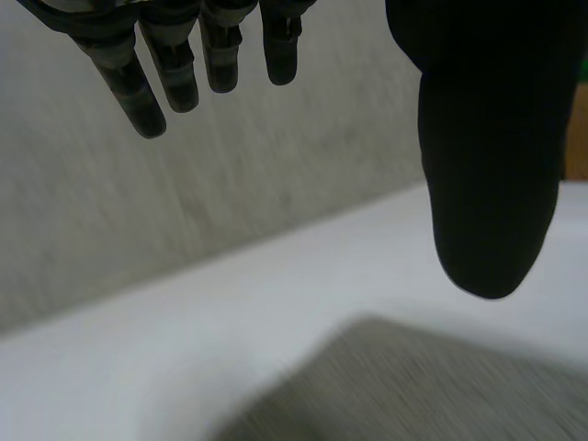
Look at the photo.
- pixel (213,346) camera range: 42.4 cm
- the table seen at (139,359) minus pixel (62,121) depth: -11.0 cm
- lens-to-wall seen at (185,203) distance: 64.5 cm
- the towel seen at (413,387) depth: 28.2 cm
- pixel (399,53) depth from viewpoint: 79.7 cm
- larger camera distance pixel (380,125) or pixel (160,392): pixel (380,125)
